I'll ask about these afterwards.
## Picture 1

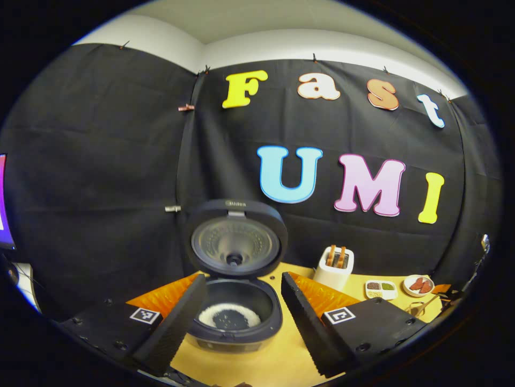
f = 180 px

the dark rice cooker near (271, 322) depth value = 9.9 inches
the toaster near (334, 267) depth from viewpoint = 19.5 inches
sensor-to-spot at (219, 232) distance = 14.3 inches
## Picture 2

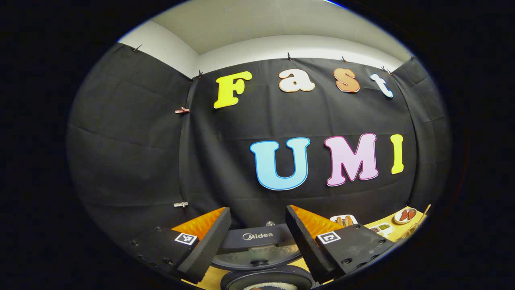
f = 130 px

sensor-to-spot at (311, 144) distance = 25.5 inches
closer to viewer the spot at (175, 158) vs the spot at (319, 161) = The spot at (319, 161)
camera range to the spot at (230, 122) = 31.0 inches
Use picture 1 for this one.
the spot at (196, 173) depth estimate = 39.2 inches
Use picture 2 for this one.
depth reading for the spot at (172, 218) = 21.3 inches
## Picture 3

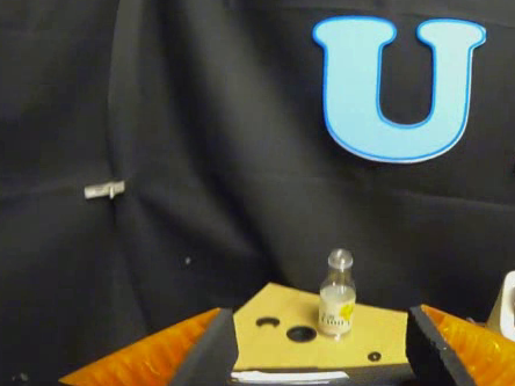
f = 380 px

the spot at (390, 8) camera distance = 23.1 inches
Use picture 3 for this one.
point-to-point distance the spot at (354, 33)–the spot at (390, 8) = 3.6 inches
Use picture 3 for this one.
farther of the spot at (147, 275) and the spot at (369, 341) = The spot at (147, 275)
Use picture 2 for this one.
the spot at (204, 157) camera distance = 30.6 inches
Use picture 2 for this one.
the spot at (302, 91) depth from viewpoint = 27.0 inches
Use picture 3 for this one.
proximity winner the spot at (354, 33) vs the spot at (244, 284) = The spot at (354, 33)
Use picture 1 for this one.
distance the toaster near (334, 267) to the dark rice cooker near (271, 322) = 13.4 inches
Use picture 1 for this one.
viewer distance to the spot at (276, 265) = 16.0 inches
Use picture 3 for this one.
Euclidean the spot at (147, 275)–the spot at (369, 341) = 23.2 inches
